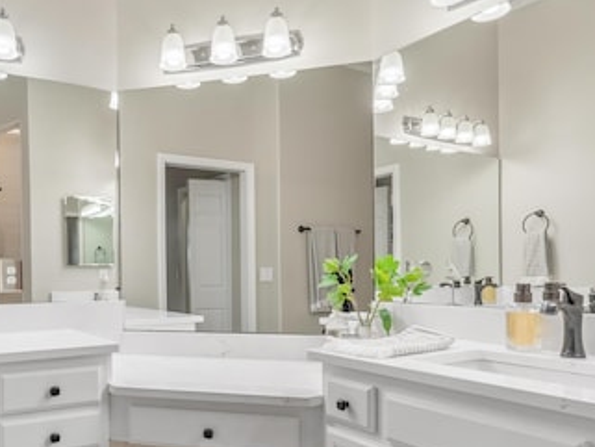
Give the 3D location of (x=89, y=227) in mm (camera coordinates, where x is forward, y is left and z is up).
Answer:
(2378, 935, -14)

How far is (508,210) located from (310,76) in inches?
38.2

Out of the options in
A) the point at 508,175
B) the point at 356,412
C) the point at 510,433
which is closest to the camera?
the point at 510,433

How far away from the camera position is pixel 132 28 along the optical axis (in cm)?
257

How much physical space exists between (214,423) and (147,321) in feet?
2.48

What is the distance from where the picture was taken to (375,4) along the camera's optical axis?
8.00 ft

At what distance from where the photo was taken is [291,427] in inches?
69.8

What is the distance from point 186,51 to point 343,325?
1.37 metres

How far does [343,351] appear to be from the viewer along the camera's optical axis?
5.39ft

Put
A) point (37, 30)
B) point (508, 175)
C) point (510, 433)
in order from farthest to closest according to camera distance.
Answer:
point (37, 30)
point (508, 175)
point (510, 433)

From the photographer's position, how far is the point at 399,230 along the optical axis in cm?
227

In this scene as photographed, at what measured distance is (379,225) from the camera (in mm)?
2317

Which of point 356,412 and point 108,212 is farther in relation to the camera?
point 108,212

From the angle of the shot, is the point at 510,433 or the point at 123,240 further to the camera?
the point at 123,240

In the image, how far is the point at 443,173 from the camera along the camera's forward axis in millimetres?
2162

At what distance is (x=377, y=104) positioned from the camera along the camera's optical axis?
2371mm

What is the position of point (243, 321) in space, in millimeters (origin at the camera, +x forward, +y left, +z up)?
(2365, 239, -425)

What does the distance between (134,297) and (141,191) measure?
0.48 metres

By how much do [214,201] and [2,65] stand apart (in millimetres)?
1068

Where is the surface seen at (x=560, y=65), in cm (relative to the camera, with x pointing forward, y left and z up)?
(191, -76, 46)

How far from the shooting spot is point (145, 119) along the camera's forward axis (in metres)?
2.50

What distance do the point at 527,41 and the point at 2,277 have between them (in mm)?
2071
